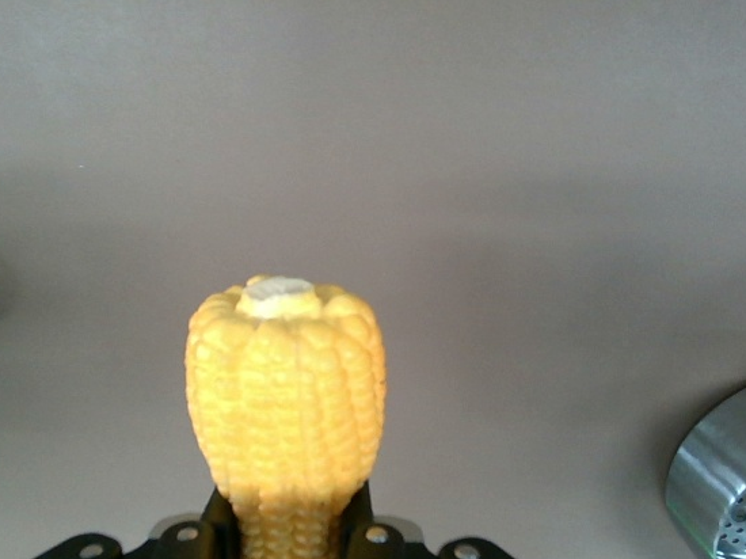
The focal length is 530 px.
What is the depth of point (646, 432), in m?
0.494
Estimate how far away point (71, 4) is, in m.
0.384
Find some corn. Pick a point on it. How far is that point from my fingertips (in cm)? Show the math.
Where the fingertips would meet: pixel (298, 495), depth ≈ 16.4 cm
Corn: pixel (285, 387), depth ≈ 11.4 cm
Forward = object depth − fingertip depth = 11.4 − 16.4 = -5.0 cm
Right of the fingertips ≈ 0.1 cm
Down from the fingertips ≈ -4.2 cm
Straight-line distance = √(forward² + right² + down²) = √((-5.0)² + 0.1² + (-4.2)²) = 6.5 cm
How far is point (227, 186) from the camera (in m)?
0.428
